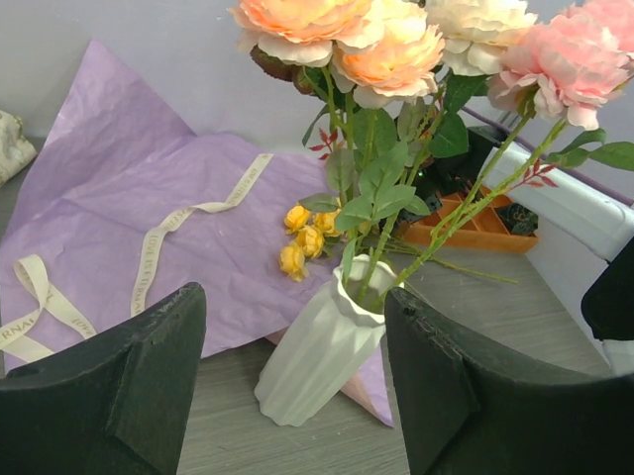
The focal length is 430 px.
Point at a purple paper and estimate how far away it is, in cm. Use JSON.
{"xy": [126, 167], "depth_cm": 67.5}
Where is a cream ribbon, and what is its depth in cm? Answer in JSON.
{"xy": [7, 340], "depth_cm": 45.8}
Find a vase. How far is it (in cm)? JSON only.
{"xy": [333, 333], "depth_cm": 37.7}
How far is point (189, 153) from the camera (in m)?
0.763
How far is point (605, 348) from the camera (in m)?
0.469
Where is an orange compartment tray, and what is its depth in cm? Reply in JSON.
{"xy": [482, 235], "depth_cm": 85.9}
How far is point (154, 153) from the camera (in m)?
0.715
